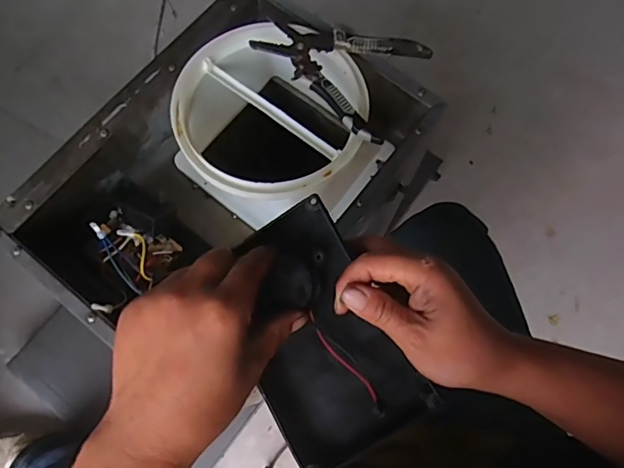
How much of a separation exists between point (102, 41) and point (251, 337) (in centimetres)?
128.2

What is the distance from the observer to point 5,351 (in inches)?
39.27

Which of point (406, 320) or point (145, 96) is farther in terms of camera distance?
point (145, 96)

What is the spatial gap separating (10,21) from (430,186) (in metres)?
1.193

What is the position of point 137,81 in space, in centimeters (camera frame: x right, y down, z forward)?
(-18.5, -16.3, 51.0)

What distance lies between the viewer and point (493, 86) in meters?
1.149

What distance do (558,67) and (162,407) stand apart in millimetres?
1441

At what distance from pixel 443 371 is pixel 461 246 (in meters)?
0.330

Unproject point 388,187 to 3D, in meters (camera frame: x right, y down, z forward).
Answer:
(0.086, -0.052, 0.537)

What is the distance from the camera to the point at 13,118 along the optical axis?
3.831 ft

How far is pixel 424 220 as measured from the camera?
1.948 feet

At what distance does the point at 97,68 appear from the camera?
126.4 centimetres

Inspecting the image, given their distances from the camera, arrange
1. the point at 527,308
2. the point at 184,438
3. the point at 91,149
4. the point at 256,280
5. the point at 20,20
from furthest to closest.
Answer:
the point at 20,20, the point at 527,308, the point at 91,149, the point at 256,280, the point at 184,438

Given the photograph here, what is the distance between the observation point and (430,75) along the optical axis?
113.5 centimetres

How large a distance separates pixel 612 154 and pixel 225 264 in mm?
1183

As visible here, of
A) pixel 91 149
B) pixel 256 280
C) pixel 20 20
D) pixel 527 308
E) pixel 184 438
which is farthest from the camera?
pixel 20 20

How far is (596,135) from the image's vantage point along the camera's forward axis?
1.168m

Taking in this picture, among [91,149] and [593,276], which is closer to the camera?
[91,149]

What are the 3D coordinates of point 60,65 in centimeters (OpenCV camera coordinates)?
(-66.4, -44.5, 126.2)

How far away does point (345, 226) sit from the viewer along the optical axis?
1.535 feet

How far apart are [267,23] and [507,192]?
30.58 inches

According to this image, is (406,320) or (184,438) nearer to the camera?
(184,438)

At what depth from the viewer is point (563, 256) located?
105.9cm
